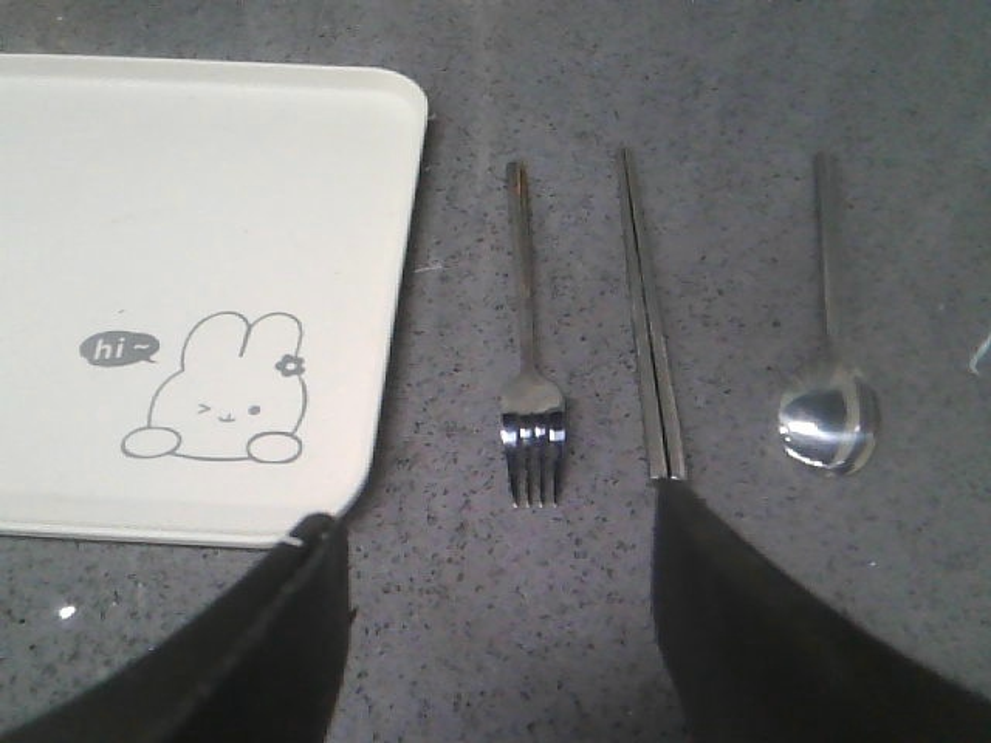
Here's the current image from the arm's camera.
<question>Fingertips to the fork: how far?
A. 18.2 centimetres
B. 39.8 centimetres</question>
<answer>A.</answer>
